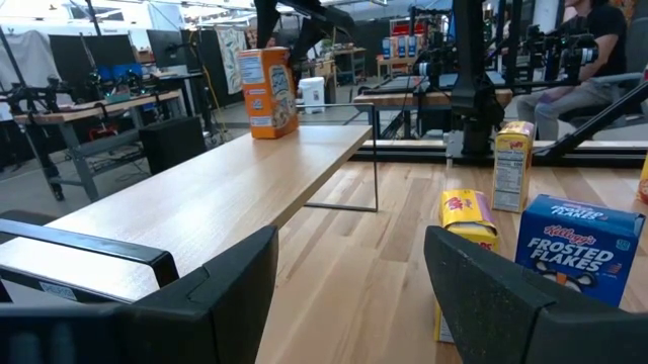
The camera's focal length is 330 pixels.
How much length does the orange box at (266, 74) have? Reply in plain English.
The true length of the orange box at (266, 74), not its pixel size, is 4.7 in.
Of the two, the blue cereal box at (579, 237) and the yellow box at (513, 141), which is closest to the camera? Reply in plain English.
Of the blue cereal box at (579, 237) and the yellow box at (513, 141), the shallower in depth is the blue cereal box.
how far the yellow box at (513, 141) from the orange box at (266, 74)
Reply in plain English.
In the real scene, the yellow box at (513, 141) and the orange box at (266, 74) are separated by 14.2 in, point to point.
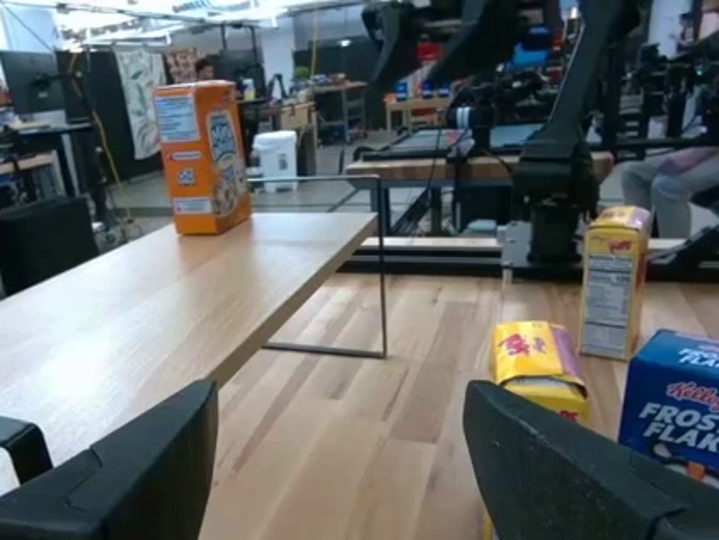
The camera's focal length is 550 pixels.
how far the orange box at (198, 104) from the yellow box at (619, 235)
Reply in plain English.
In the real scene, the orange box at (198, 104) and the yellow box at (619, 235) are separated by 14.4 in, point to point.
